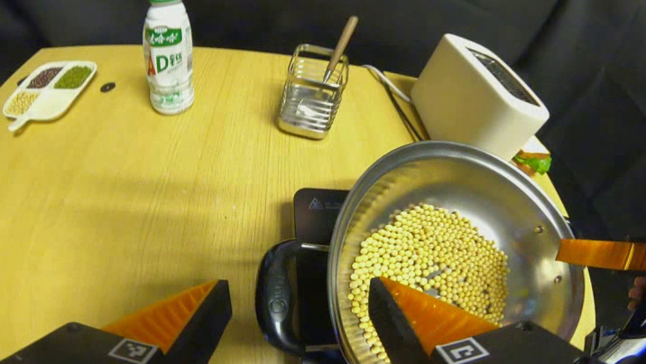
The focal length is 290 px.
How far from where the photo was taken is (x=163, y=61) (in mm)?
278

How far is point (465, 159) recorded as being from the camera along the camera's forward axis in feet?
0.855

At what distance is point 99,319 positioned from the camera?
17.7 centimetres

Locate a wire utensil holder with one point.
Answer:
(311, 93)

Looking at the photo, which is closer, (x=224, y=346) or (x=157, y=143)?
(x=224, y=346)

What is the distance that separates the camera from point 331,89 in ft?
1.086

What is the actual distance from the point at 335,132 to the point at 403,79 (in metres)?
0.281

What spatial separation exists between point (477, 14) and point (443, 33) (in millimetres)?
129

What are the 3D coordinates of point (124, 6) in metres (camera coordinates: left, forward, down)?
(0.406, 0.381, -0.403)

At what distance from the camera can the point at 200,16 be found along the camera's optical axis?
47.3 centimetres

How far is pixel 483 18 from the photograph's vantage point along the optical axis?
0.567 meters

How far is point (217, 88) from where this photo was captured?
0.417 meters

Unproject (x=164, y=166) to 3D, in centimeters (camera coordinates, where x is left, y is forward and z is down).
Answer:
(18.7, 30.5, -1.7)

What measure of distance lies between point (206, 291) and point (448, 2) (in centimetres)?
77.2

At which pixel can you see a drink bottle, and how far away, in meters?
(168, 51), 0.270 meters

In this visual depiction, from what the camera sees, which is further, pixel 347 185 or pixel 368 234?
pixel 347 185

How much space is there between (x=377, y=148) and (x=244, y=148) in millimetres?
186

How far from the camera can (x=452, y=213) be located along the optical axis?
288 millimetres

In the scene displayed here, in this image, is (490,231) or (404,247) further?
(490,231)
